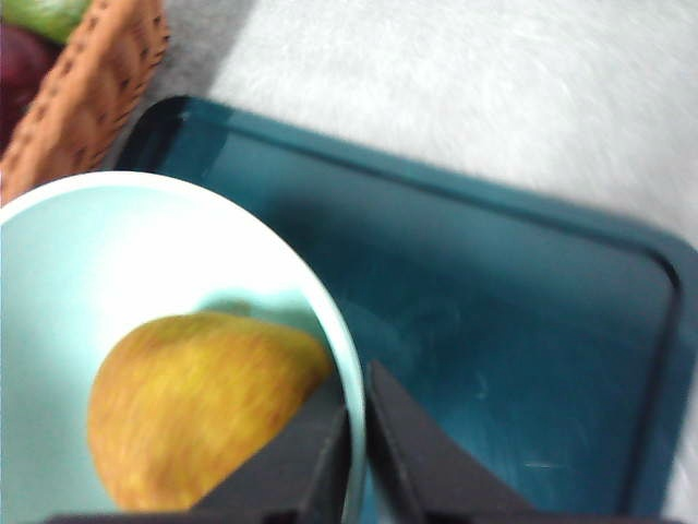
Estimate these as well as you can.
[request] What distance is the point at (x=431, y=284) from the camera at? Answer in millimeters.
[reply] 209 millimeters
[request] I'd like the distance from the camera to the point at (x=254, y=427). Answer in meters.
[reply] 0.127 meters
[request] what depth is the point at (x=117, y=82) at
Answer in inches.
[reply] 8.9 inches
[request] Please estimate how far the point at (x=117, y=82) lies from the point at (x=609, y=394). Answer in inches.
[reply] 9.7 inches
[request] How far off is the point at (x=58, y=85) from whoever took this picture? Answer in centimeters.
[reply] 18.9 centimeters
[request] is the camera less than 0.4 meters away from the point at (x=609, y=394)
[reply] yes
